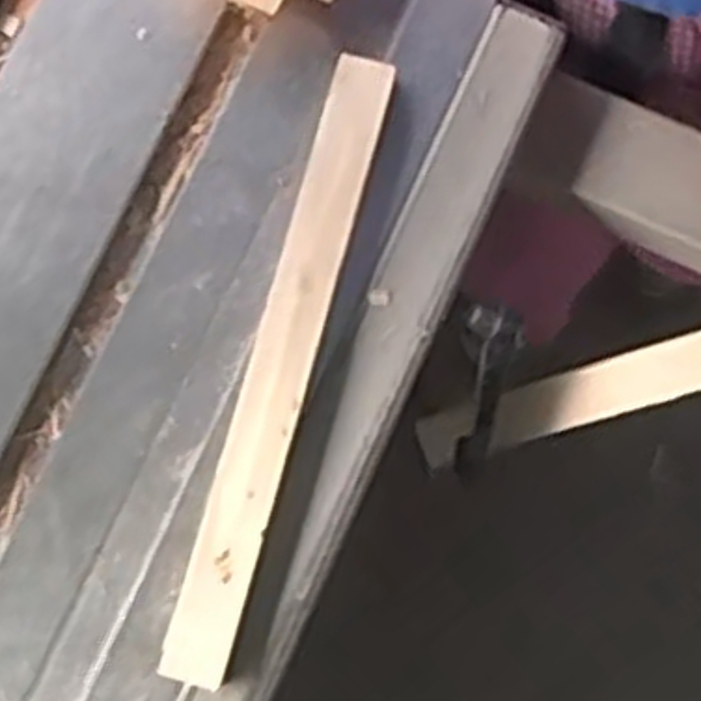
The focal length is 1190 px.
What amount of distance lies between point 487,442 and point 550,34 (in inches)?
8.10

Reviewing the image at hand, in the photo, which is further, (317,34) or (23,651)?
(317,34)

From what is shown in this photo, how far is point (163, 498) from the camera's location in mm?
553

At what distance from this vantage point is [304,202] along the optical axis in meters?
0.571

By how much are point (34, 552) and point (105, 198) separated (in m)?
0.171

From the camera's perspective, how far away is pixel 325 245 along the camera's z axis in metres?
0.568

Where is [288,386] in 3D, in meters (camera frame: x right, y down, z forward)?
(-0.029, 0.017, 0.548)

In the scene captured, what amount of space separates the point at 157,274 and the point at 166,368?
0.148ft

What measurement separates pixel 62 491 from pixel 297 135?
0.670ft

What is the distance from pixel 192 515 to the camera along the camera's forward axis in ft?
1.809

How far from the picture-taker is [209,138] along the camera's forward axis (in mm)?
581

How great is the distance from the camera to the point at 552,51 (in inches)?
22.67

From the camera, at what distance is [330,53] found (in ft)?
1.945

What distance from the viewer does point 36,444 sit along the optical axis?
56.3 centimetres

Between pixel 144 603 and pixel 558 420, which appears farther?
pixel 558 420

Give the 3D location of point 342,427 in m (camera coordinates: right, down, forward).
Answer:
(-0.004, 0.036, 0.562)

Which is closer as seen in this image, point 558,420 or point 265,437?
point 265,437

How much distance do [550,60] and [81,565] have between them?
12.87 inches

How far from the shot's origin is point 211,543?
21.19 inches

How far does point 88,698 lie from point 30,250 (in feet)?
0.684

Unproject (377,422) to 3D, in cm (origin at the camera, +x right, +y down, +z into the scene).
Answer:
(1.2, 3.3, 55.9)
